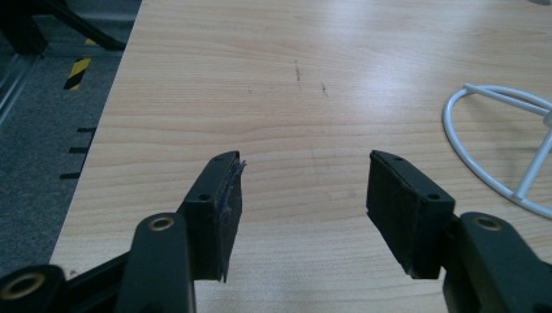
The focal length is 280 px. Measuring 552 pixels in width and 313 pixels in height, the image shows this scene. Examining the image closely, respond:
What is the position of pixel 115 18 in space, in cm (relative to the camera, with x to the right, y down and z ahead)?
(-70.9, -60.6, 123.4)

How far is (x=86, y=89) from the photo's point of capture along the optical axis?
3.430 ft

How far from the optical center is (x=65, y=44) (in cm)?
117.7

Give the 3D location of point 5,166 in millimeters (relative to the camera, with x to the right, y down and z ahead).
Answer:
(-803, 28, 834)

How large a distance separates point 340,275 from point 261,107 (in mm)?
131

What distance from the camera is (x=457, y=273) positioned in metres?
0.067

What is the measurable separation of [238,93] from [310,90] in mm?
60

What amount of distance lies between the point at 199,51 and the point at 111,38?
1.131 metres

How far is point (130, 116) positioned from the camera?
20.0cm

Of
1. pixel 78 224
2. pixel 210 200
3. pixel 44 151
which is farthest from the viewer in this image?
pixel 44 151

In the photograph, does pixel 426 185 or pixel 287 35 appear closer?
pixel 426 185

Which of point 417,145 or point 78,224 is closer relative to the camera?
point 78,224

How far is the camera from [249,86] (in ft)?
0.761

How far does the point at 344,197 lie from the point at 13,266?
0.880 meters

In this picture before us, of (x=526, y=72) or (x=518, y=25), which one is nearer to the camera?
(x=526, y=72)

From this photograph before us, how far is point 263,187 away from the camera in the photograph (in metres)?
0.178

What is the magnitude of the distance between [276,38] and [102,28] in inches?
49.04

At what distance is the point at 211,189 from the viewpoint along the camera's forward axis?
7.5cm

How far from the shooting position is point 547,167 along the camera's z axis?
215 mm

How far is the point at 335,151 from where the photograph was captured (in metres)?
0.201

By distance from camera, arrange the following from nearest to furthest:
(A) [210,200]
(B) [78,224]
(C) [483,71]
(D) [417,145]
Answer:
(A) [210,200] → (B) [78,224] → (D) [417,145] → (C) [483,71]

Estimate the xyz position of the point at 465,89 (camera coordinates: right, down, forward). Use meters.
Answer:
(0.172, -0.061, 0.254)

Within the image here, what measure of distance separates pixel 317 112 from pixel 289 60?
6.7 cm
